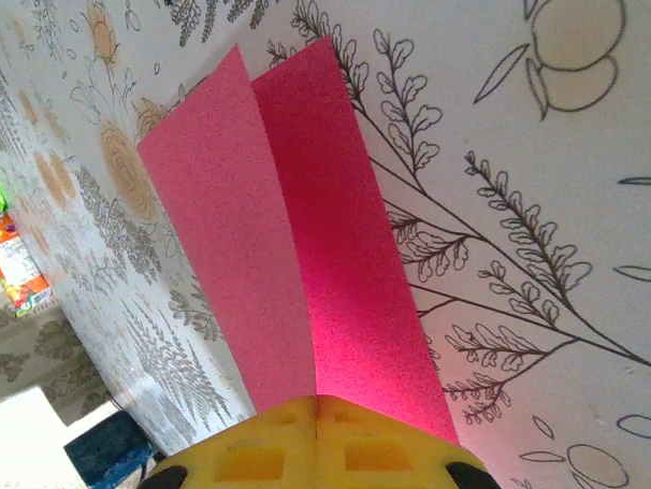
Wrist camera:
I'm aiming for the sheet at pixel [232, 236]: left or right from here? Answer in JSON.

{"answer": "left"}

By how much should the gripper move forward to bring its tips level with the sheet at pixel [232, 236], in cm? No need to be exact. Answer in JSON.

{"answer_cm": 5}

